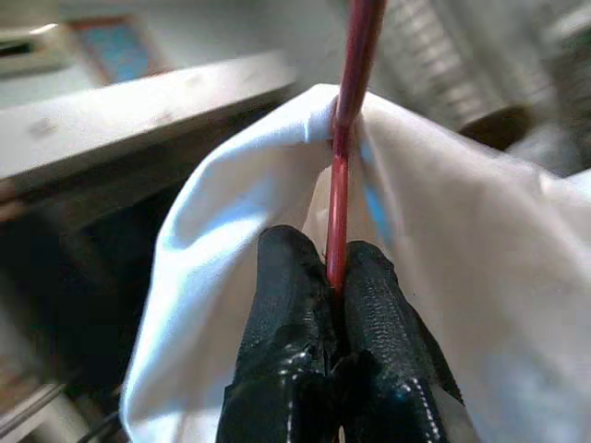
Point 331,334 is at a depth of 65 mm.
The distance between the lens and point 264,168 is 106 mm.
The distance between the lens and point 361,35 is 72 mm.
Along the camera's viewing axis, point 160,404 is 122 mm out.
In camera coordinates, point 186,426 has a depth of 121 mm.
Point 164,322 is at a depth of 109 mm.
